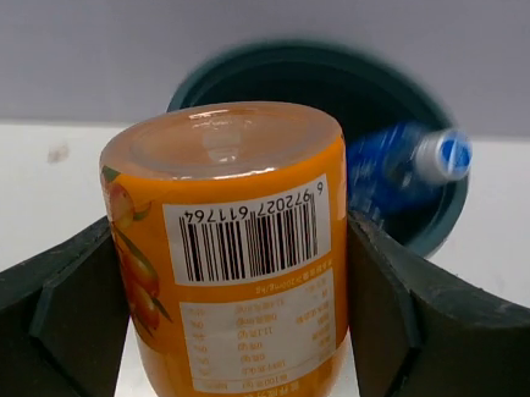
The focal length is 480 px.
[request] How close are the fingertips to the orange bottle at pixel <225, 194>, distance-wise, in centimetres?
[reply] 5.7
